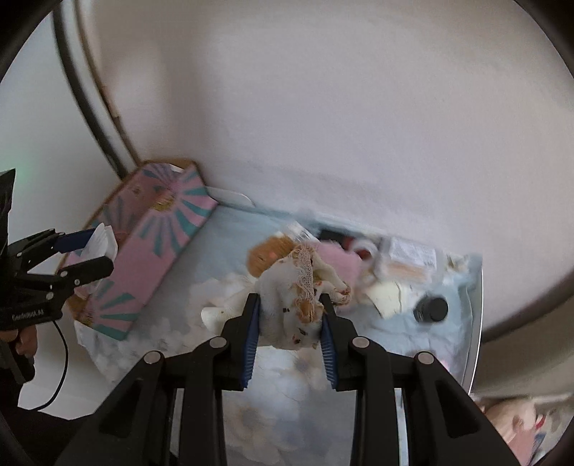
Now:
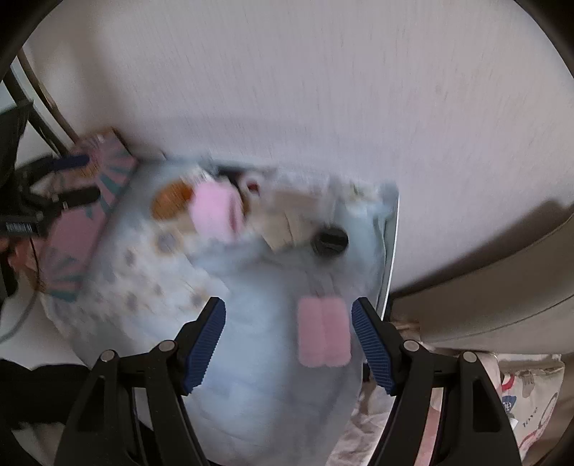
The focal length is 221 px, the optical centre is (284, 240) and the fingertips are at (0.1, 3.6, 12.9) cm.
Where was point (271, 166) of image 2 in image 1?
[382, 236]
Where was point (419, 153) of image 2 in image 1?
[504, 233]
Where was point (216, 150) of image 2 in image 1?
[322, 210]
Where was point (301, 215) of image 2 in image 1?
[410, 286]
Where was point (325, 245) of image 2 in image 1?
[429, 313]
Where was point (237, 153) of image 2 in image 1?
[344, 219]
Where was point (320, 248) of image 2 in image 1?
[424, 316]
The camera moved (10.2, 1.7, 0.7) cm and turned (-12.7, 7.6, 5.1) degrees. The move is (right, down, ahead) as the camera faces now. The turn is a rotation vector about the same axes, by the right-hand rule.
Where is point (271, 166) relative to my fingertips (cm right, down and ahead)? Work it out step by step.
Match in image 1: (382, 236)
Lens distortion: small
Without the rotation = (382, 236) rotated by (12.7, -7.6, -5.1) degrees = (348, 180)
Disparity in x = 348 - 271 = 77 px
Pixels from centre = 348 - 284 = 64 px
Depth = (focal length * move right - pixels from centre * move ahead) / disparity = (221 * 10.2 - 64 * 0.7) / 77 = (2254.2 - 44.8) / 77 = 2209.4 / 77 = 28.7 cm
Right of the camera ≈ -1.7 cm
Down from the camera ≈ -10.1 cm
From the fingertips = (right, down, depth) - fingertips = (-1.7, -10.1, 28.7) - (0.1, 3.6, 12.9) = (-1.8, -13.7, 15.8) cm
Between the fingers? no
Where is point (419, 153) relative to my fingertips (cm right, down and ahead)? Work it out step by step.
Match in image 1: (504, 233)
Lens distortion: too large to triangulate
Depth ≈ 19.1 cm
Right of the camera ≈ 14.5 cm
Down from the camera ≈ -9.4 cm
From the fingertips = (right, down, depth) - fingertips = (14.5, -9.4, 19.1) - (0.1, 3.6, 12.9) = (14.4, -13.0, 6.2) cm
Between the fingers? no
